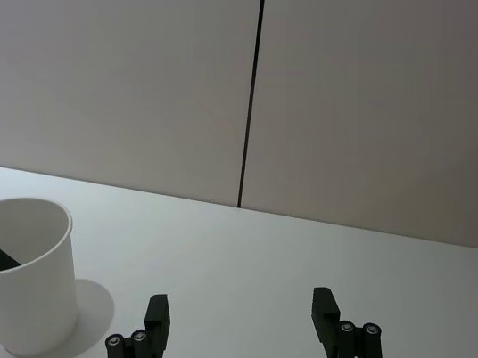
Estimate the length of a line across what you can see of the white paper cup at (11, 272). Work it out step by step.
Actual span ≈ 13.0 cm
Edge pixels: (7, 200), (17, 354)
Span in the image = √((17 − 7)² + (354 − 200)²) = 154 px
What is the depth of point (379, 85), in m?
0.369
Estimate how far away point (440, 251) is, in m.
0.448
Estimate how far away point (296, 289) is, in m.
0.384
